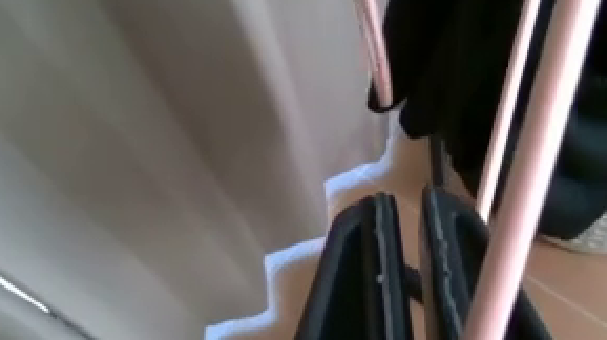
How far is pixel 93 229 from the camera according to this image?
0.820 meters

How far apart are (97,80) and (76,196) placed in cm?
13.6

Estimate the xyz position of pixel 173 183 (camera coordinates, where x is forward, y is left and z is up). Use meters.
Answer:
(0.891, 0.164, -0.019)

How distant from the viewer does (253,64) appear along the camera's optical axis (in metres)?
0.883

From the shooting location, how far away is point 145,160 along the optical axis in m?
0.839

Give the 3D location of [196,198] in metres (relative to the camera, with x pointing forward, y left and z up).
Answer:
(0.937, 0.143, -0.040)

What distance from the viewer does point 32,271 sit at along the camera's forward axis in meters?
0.778

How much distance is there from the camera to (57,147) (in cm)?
73.6

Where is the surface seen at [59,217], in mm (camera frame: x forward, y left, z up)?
(773, 267, -54)

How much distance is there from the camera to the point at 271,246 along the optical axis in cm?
114.6

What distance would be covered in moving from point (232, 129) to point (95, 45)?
0.794ft

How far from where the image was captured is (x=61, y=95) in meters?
0.712

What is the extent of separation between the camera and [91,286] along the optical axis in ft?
2.805

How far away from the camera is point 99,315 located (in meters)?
0.893
